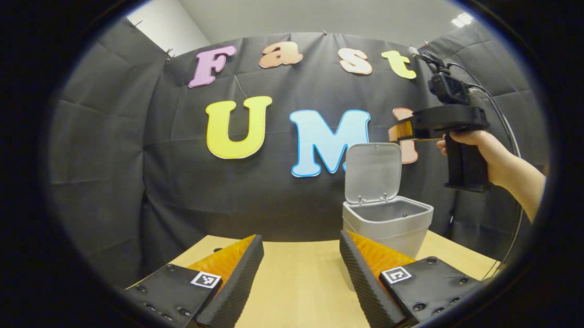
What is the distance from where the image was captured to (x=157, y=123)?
2.698 ft

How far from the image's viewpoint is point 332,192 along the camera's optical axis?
75.8 cm

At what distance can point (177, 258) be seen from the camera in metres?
0.49

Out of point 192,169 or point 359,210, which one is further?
point 192,169

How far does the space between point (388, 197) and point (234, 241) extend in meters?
0.76

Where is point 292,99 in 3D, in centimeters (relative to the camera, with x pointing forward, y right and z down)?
(78.3, 0.1, -36.5)

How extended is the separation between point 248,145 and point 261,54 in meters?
0.65

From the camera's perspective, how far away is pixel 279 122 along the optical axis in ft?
2.57

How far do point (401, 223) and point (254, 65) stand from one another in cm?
106.1

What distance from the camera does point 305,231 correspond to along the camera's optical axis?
0.76 meters

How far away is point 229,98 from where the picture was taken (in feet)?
2.63

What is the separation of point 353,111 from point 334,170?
34.5 centimetres

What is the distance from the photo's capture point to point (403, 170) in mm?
754

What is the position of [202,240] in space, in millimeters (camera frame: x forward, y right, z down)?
(724, -482, 465)

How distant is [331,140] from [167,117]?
1016 millimetres

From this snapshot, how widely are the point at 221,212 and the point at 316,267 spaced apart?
0.55m

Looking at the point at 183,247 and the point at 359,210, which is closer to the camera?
the point at 359,210

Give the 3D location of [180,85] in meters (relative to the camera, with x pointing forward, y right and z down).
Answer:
(0.827, -0.754, -0.597)

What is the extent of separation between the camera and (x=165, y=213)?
0.80 m

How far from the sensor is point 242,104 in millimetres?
796
